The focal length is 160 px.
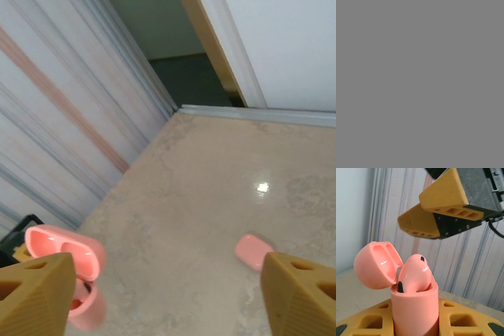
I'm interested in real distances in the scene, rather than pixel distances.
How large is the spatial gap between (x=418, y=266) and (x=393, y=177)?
770 mm

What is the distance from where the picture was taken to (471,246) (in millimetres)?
699

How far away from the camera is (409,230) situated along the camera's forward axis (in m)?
0.203

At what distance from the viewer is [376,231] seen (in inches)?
32.75

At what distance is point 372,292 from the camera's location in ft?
1.950

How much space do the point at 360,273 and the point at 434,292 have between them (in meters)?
0.039

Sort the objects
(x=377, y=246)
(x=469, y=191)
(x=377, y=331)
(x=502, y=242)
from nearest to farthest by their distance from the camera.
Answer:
(x=377, y=331) < (x=377, y=246) < (x=469, y=191) < (x=502, y=242)

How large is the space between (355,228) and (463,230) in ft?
2.333

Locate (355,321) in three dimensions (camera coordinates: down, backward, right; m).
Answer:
(0.031, -0.069, -0.029)

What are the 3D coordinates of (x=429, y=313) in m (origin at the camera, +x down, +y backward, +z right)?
(0.027, -0.068, 0.004)

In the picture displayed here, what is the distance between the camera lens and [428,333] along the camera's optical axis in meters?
0.069

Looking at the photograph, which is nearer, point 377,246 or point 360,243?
point 377,246

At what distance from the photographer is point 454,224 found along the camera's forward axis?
0.716ft

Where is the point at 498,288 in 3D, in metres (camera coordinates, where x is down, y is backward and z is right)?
(0.161, -0.700, 0.350)

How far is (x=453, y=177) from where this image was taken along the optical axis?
0.417 feet

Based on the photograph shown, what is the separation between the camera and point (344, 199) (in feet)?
2.196

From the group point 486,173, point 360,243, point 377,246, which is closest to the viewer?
point 377,246

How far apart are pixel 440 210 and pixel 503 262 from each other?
63.8 centimetres

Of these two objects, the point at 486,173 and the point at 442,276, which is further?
the point at 442,276

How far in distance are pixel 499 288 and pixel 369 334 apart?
0.749 meters

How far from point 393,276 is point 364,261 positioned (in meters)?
0.017

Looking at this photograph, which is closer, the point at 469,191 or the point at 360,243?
the point at 469,191

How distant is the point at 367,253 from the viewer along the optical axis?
77 millimetres
